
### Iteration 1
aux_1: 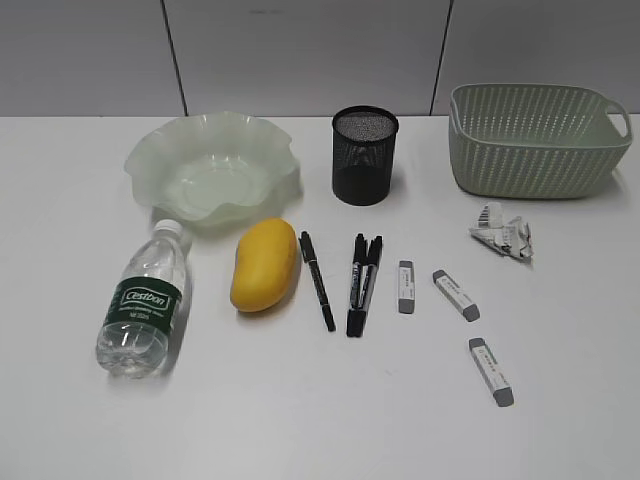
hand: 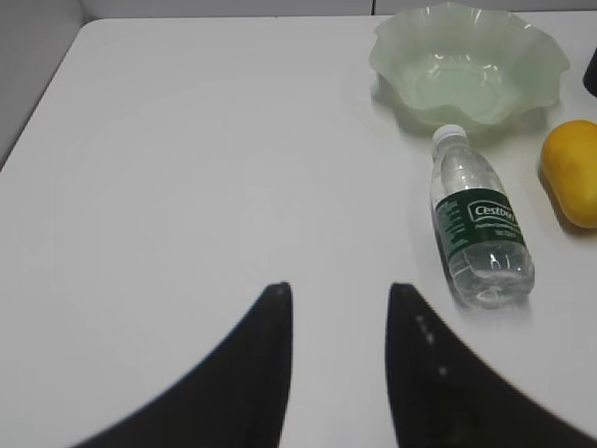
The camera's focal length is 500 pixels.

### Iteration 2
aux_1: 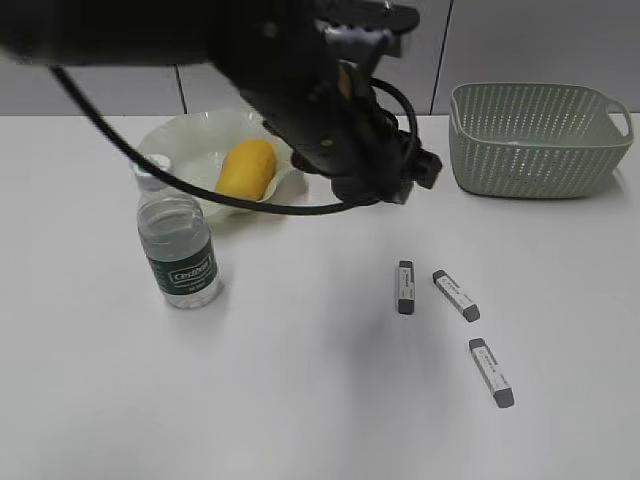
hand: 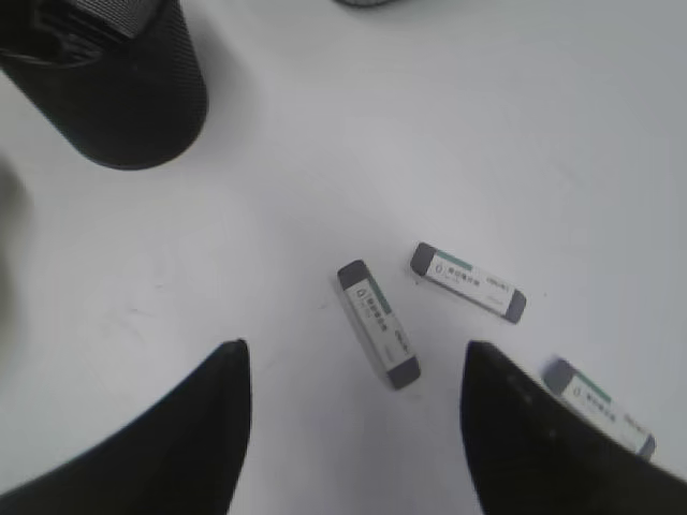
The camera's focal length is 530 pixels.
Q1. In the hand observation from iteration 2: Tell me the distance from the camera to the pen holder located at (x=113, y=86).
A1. approximately 21.0cm

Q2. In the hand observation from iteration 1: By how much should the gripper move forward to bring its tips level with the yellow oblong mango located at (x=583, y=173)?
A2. approximately 30.5cm

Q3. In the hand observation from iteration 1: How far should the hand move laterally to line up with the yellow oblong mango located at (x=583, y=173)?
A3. right: 21.1cm

